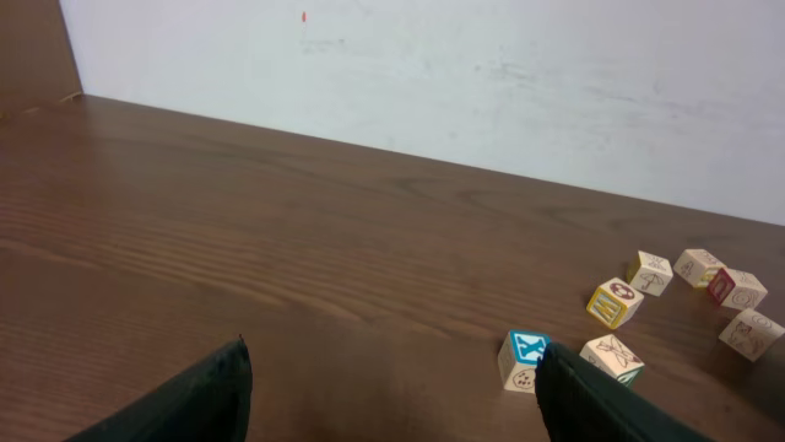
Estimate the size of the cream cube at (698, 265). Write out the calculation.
Physical span ≈ 3.6 cm
Endpoints: (686, 279), (709, 253)
Span in pixels = √((709 - 686)² + (279 - 253)²) = 35 px
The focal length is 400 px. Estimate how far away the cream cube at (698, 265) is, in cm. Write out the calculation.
Depth = focal length · physical span / span in pixels = 400 · 3.6 / 35 = 41.1 cm
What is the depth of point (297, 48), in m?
0.55
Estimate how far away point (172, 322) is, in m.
0.29
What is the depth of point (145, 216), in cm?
39.2
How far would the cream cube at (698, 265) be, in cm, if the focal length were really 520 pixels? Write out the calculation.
Depth = focal length · physical span / span in pixels = 520 · 3.6 / 35 = 53.5 cm
